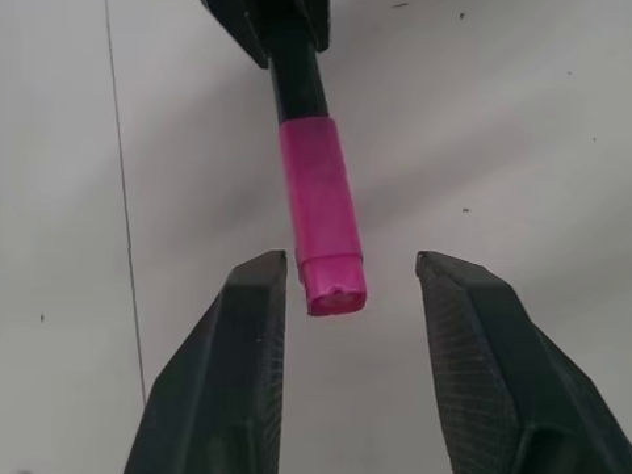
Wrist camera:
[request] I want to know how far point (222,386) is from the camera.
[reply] 6.4 cm
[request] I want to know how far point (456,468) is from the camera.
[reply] 7.9 cm
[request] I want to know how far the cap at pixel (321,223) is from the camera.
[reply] 9.9 cm
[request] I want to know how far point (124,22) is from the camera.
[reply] 30.7 cm
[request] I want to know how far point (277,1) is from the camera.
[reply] 11.3 cm
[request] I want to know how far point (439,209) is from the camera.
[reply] 16.9 cm
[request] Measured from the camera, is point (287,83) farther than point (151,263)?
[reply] No
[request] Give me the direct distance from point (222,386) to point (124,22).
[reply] 30.3 cm
